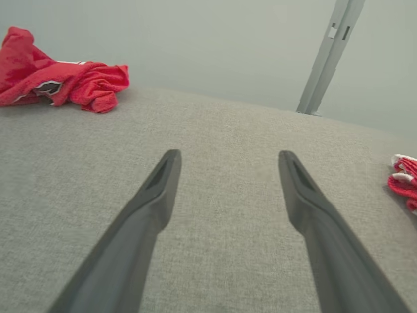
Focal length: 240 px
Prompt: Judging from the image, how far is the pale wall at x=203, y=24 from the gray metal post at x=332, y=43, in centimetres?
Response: 35.5cm

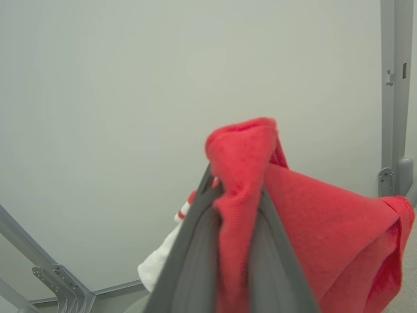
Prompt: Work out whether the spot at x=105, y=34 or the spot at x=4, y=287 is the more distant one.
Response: The spot at x=4, y=287

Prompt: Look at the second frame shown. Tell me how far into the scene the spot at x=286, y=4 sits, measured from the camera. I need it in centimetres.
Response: 41.8cm

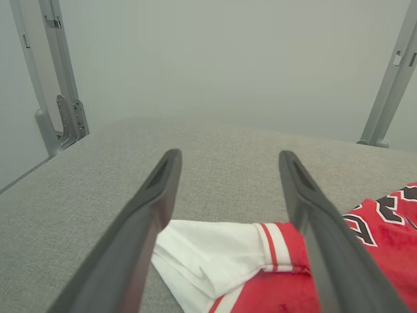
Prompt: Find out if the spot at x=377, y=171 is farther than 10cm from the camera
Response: Yes

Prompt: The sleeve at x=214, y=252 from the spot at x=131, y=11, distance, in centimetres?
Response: 71.0cm

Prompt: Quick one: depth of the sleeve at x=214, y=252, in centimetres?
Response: 21.2cm

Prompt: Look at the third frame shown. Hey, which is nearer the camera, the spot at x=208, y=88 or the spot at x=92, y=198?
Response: The spot at x=92, y=198

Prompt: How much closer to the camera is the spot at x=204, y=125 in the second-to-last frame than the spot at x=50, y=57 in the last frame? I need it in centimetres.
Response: 25.7cm

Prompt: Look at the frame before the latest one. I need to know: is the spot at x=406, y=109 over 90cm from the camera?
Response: No

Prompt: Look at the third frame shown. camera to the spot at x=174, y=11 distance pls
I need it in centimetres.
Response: 64.7cm

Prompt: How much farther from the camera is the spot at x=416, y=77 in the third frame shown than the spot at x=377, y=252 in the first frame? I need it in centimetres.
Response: 38.7cm

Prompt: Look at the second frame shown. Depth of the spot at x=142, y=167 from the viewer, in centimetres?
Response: 58.5cm

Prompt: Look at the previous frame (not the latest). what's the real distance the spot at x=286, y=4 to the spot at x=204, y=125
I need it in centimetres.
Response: 28.3cm

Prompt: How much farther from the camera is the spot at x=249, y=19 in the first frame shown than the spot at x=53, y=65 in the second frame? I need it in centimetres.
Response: 14.1cm

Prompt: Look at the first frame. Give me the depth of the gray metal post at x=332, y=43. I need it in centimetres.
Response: 62.8cm

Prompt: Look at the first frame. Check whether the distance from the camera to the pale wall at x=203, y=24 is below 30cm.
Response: No

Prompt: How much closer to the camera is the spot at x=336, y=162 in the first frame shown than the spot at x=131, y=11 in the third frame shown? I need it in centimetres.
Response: 37.2cm

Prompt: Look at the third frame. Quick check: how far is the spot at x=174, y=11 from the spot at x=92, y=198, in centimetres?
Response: 57.4cm

